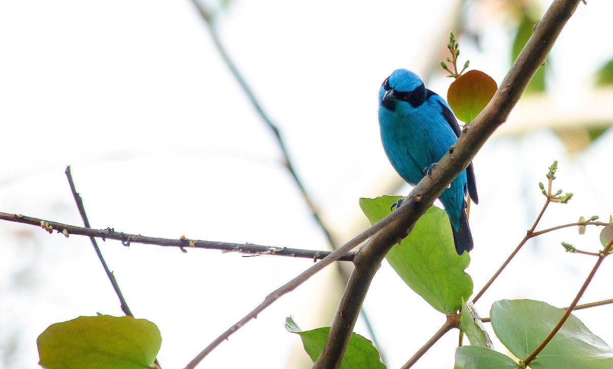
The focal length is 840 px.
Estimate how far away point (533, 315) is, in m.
0.483
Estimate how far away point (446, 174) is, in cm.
45.7
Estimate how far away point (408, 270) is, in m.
0.495
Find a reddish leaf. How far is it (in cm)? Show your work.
Location: (471, 94)
Endpoints: (455, 116), (486, 74)
Span in pixels = sqrt((486 - 455)^2 + (116 - 74)^2) = 52 px
True span: about 3.1 cm
Depth = focal length * true span / span in pixels = 840 * 3.1 / 52 = 50.1 cm
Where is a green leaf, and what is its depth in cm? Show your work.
Location: (427, 256)
Endpoints: (380, 197), (462, 304)
Span in pixels = sqrt((462 - 380)^2 + (304 - 197)^2) = 135 px
True span: about 7.9 cm
Depth = focal length * true span / span in pixels = 840 * 7.9 / 135 = 49.2 cm
